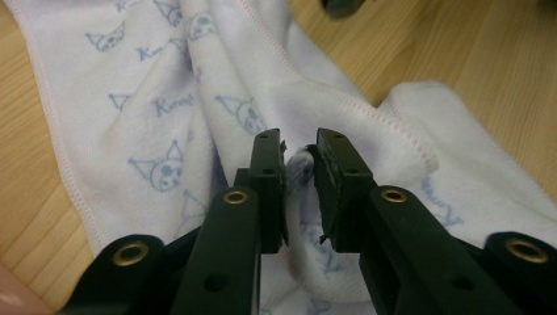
> How far does point (205, 97) lie from the point of view of this shot? Use a full sentence.
Along the camera's viewing axis, point (205, 97) is 128mm out.
> point (16, 293) or point (153, 272) nearer to camera
Use a full sentence.
Between point (16, 293) and point (153, 272), the lens is nearest to point (153, 272).
> Work out whether point (519, 114) or point (489, 37) is the more distant one. Use a full sentence.
Out of point (519, 114) and point (489, 37), the one further from the camera is point (489, 37).
> When you look at this picture and think about how far things are from the camera, which would you say is nearer, point (126, 46) or point (449, 169)? Use a full sentence.
Comparing point (126, 46) with point (449, 169), the nearer to the camera is point (449, 169).
